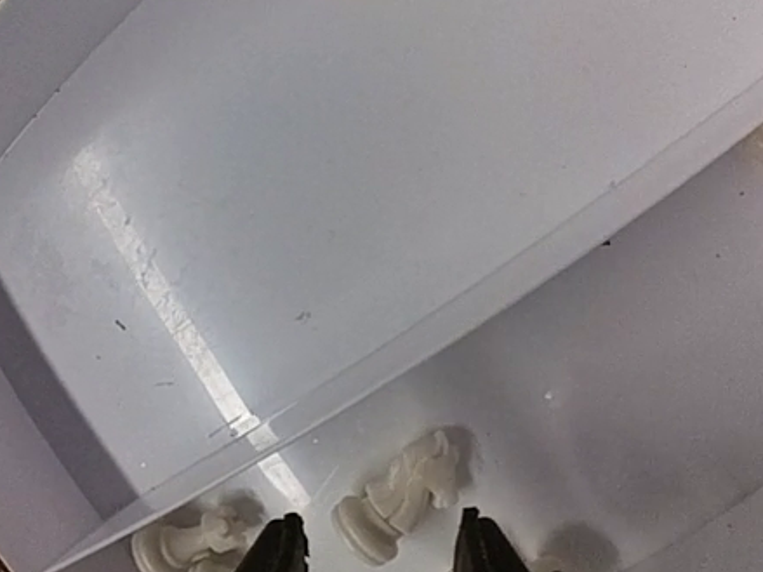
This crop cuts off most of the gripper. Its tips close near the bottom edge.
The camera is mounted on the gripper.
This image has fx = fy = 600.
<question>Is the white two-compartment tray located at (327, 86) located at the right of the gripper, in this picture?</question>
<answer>No.</answer>
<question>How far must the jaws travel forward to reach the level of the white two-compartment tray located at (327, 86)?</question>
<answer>60 millimeters.</answer>
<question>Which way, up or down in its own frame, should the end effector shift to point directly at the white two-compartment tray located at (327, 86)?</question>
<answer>Up.</answer>
